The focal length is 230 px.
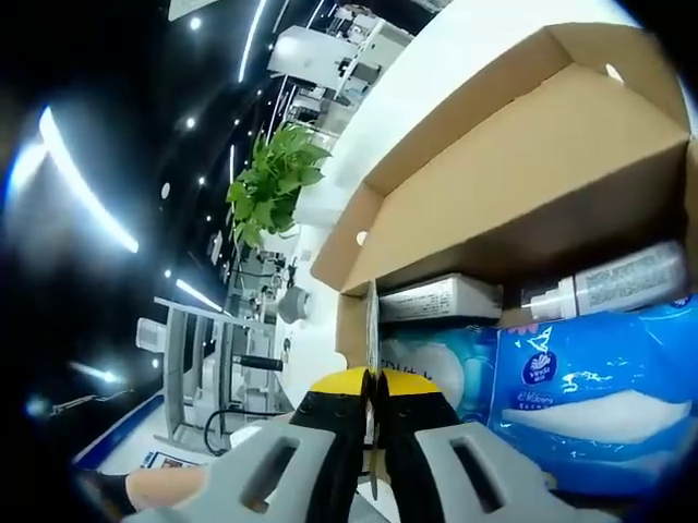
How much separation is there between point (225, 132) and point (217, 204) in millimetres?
1666

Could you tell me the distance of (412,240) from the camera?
15.9 cm

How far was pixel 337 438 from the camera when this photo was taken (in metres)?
0.057

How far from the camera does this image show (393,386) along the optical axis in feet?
0.303

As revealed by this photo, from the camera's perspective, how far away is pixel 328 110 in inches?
177.32

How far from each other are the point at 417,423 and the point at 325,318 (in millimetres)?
509

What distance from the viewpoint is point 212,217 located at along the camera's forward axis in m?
4.163

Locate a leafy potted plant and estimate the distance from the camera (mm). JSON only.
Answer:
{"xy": [272, 185], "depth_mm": 511}

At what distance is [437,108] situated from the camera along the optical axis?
170 mm

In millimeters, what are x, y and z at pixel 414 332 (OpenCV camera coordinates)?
(38, 52, 173)

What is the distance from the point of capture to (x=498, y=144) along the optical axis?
0.126 metres

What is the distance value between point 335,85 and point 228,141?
2.638 m

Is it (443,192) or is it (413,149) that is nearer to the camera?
(443,192)

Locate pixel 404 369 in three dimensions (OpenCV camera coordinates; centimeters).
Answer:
(2.8, 8.0, 16.3)

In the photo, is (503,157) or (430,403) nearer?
(430,403)

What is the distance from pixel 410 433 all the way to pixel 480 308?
0.108m

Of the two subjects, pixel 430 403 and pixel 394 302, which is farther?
pixel 394 302

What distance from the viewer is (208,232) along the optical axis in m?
4.164
